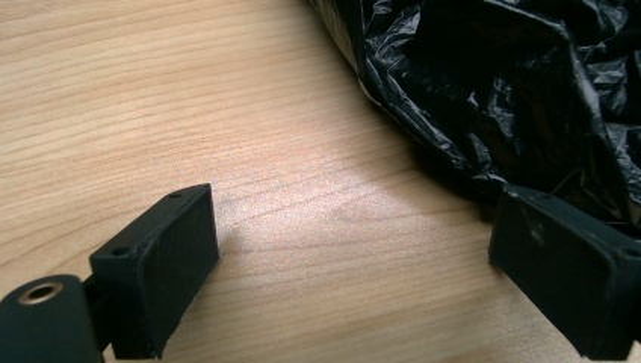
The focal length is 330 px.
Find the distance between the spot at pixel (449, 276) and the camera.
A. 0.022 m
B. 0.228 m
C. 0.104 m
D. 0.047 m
C
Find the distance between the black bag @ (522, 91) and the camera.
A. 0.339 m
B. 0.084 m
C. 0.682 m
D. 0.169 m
B
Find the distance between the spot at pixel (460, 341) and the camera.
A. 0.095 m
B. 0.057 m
A
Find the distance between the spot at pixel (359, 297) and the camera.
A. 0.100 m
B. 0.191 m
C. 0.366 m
A
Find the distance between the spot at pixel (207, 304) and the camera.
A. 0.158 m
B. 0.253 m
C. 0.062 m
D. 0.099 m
D
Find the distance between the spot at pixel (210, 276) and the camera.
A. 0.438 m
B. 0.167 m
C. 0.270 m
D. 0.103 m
D
